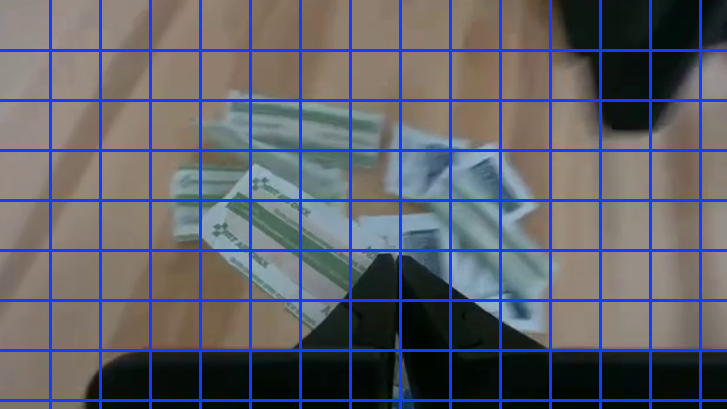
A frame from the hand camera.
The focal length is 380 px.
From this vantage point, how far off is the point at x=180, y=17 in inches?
8.7 inches
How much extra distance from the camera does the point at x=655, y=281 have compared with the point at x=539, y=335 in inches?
1.3 inches
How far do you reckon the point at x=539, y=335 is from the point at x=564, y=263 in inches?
1.9 inches
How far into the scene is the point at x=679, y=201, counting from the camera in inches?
10.8 inches
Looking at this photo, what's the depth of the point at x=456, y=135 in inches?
9.6 inches
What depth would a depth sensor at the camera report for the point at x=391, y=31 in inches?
10.2 inches
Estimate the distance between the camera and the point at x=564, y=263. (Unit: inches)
9.2 inches
